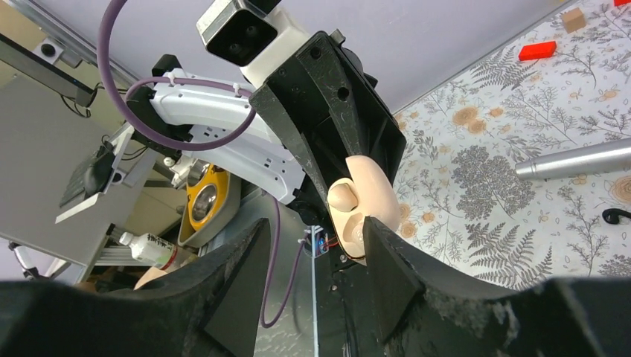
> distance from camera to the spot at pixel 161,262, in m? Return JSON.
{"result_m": 0.862}
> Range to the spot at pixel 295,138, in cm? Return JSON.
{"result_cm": 22.8}
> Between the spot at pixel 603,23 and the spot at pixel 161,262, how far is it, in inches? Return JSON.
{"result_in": 41.6}
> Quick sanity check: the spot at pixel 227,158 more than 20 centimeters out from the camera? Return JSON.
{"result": true}
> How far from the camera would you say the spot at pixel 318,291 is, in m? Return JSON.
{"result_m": 0.589}
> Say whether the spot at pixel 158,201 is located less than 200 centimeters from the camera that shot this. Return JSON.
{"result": false}
